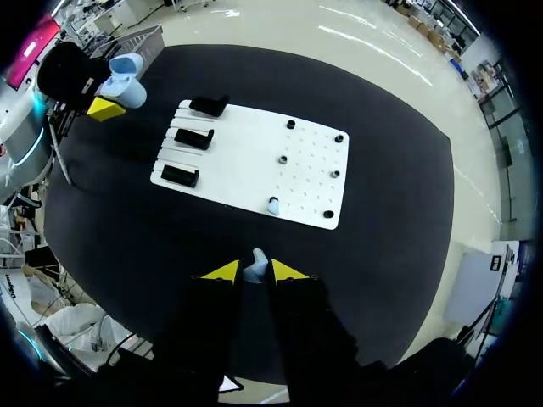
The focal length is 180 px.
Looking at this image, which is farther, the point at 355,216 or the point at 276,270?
the point at 355,216

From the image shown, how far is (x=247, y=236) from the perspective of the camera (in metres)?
0.246

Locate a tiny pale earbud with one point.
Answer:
(255,264)

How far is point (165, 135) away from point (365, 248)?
0.381 meters

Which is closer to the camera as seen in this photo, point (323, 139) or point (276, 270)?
point (276, 270)

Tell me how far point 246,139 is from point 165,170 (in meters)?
0.128

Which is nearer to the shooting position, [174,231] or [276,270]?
[276,270]

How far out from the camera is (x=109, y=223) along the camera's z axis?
9.51 inches

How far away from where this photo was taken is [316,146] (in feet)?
0.849

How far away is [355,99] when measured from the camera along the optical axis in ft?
0.920

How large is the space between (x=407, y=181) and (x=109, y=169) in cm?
58.1

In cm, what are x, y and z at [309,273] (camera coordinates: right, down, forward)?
(7.0, 11.1, 24.1)

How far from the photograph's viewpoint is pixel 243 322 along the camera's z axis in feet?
0.755

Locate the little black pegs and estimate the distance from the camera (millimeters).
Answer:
(290,125), 252 millimeters

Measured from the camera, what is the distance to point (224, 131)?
26.0 centimetres

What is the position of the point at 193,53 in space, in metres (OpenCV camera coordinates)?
(-0.159, -0.337, 0.294)

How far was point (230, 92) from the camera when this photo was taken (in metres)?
0.275

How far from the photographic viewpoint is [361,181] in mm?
259

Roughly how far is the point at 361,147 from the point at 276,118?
0.502 ft
